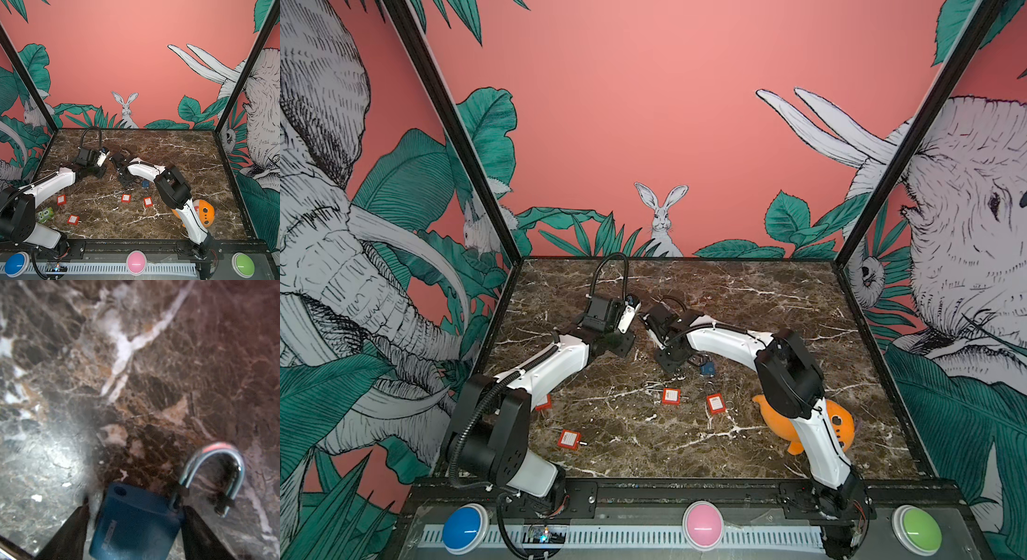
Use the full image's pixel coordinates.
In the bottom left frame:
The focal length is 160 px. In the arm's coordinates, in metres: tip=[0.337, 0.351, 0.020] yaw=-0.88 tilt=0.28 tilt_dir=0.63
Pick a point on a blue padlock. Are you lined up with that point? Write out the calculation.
Blue padlock: pixel (136, 524)
Going straight down, the gripper lands at: (130, 514)
Gap right in the image ≈ 0.003 m
Gap up in the image ≈ 0.007 m (as if seen from straight overhead; perspective puts the point's pixel below the landing spot)
Image right, in the arm's axes = (cos(yaw), sin(yaw)) = (cos(-0.88), sin(-0.88)) = (0.637, -0.771)
Image up, in the arm's axes = (-sin(yaw), cos(yaw)) = (0.771, 0.637)
Move = gap right × image right + gap up × image up = 0.003 × (0.637, -0.771) + 0.007 × (0.771, 0.637) = (0.007, 0.002) m
Goal = tip + move = (0.337, 0.351) + (0.007, 0.002) = (0.344, 0.353) m
Distance to move = √(0.007² + 0.002²) = 0.007 m
Lined up (within 0.02 m)? 0.007 < 0.02, so yes
